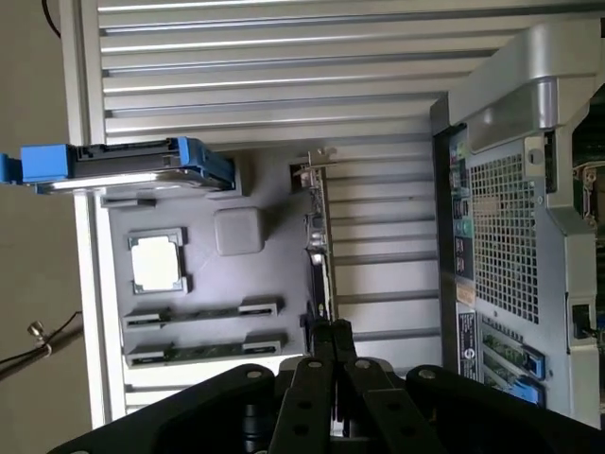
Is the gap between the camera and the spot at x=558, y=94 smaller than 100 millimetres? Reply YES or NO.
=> NO
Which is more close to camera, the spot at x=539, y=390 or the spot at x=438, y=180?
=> The spot at x=539, y=390
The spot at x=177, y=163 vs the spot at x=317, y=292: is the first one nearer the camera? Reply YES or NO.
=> YES
